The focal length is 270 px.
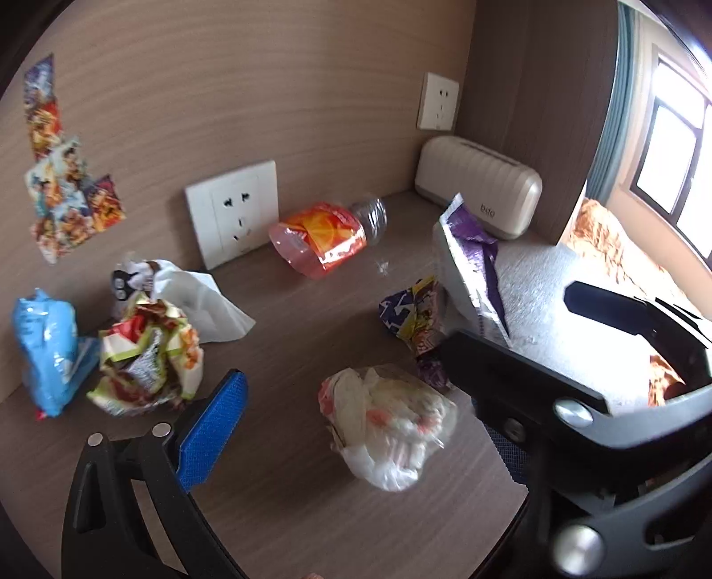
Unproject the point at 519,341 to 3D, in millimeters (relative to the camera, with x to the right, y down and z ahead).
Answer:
(141, 38, 205)

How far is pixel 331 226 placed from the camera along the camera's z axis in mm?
221

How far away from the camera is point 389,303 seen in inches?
8.05

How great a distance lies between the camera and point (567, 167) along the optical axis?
272 millimetres

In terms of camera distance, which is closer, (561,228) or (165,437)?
(165,437)

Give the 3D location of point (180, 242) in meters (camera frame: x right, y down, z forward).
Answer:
(-0.156, -0.049, 0.203)

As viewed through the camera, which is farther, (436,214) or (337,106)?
(436,214)

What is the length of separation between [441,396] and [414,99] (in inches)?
13.50

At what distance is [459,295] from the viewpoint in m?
0.113

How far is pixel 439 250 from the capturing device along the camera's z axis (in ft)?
0.363

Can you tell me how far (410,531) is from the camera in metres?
0.106

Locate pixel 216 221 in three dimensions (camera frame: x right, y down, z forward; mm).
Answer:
(-122, -67, 210)

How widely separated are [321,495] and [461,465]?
8.4 centimetres

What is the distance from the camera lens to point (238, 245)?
242mm

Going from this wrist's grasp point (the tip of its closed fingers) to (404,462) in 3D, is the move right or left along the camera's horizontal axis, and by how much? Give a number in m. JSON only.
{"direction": "right", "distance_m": 0.022}

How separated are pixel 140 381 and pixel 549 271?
0.414m

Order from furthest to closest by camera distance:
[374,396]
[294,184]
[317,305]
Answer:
[294,184], [317,305], [374,396]

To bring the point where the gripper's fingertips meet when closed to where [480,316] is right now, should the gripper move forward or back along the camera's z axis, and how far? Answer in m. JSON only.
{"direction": "back", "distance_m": 0.020}

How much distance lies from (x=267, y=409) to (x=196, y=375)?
0.158 feet

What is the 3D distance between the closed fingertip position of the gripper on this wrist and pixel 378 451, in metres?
0.041

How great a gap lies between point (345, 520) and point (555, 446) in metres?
0.124

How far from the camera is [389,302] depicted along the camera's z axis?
206 mm

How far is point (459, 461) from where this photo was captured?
0.137 meters

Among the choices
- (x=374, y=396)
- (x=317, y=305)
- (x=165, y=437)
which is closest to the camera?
(x=165, y=437)

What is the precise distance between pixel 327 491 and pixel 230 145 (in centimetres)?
25.5

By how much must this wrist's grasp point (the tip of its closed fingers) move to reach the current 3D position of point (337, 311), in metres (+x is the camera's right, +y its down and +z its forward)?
(-0.015, -0.024, 0.084)

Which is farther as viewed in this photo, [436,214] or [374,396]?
[436,214]
